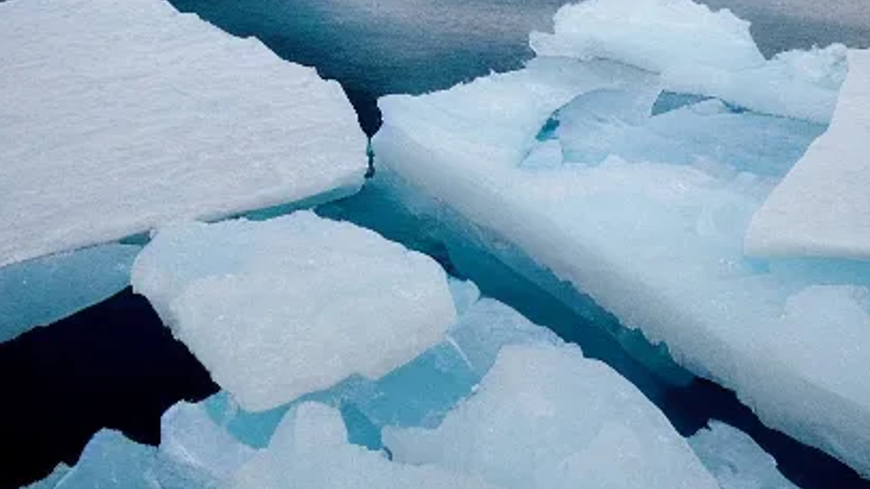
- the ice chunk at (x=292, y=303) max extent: 120 centimetres
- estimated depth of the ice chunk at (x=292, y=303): 465 centimetres
